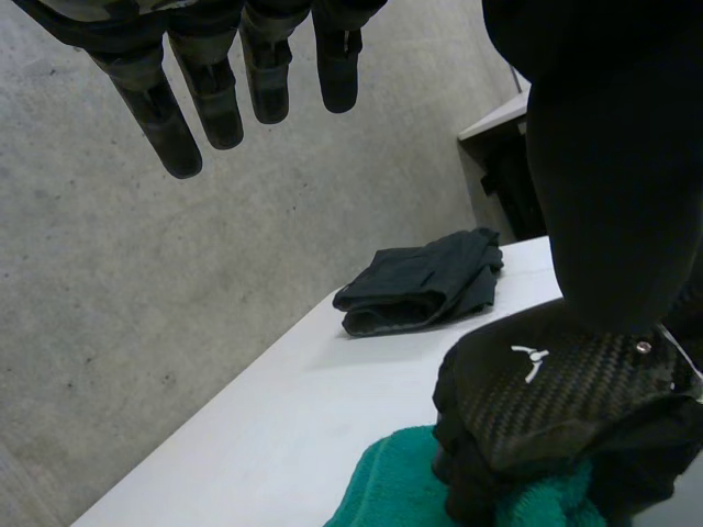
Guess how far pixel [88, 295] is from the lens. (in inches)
24.5 inches
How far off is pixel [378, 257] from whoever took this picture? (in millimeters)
775 millimeters
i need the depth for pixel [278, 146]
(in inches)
38.0 inches
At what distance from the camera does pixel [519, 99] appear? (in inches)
80.7 inches
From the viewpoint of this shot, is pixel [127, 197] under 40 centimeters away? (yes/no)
no
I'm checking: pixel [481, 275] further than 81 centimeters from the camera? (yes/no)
no
